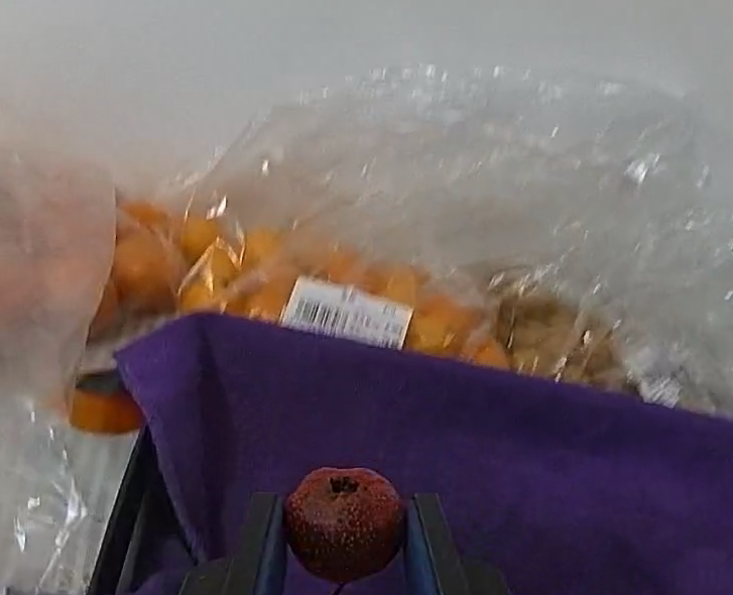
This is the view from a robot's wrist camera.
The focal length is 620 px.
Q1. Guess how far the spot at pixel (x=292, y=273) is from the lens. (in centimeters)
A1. 29.9 centimeters

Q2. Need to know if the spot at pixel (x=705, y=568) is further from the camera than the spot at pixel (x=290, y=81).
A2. no

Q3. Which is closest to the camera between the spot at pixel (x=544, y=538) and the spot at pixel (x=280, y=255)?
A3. the spot at pixel (x=544, y=538)

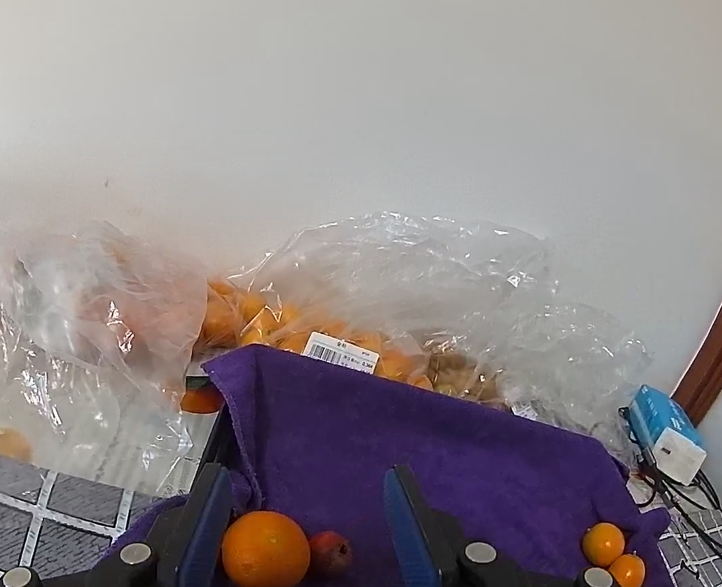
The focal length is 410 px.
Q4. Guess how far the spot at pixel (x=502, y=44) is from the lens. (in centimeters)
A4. 34.0 centimeters

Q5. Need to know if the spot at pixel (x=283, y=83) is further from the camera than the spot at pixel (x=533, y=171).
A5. no

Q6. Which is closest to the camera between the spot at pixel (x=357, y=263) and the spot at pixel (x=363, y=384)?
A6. the spot at pixel (x=363, y=384)

